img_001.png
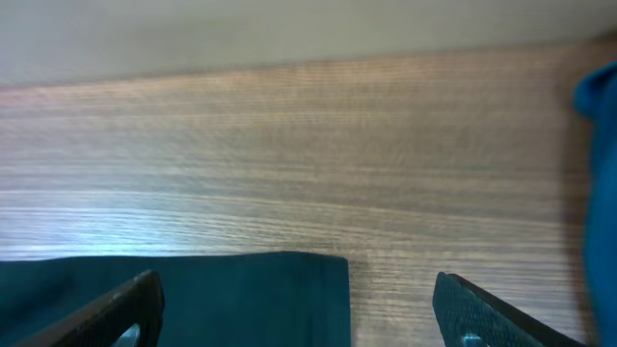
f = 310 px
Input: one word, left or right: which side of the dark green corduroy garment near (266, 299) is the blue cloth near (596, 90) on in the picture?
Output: right
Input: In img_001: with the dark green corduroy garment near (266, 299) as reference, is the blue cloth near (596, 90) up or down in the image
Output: up
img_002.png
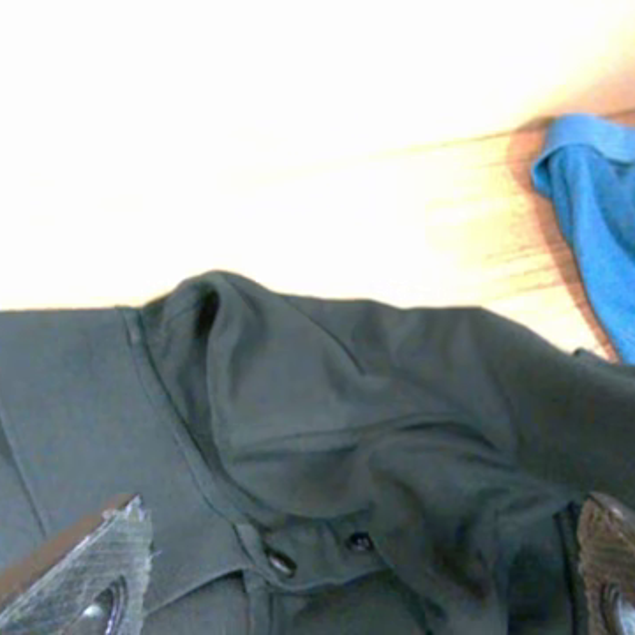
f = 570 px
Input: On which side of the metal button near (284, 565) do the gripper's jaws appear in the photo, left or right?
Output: right
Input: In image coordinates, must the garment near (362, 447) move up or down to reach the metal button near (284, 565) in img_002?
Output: down
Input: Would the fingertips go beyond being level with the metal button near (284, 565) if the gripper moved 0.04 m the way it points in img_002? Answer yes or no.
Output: no
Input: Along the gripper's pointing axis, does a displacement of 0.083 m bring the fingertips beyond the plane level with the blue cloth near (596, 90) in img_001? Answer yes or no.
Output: no
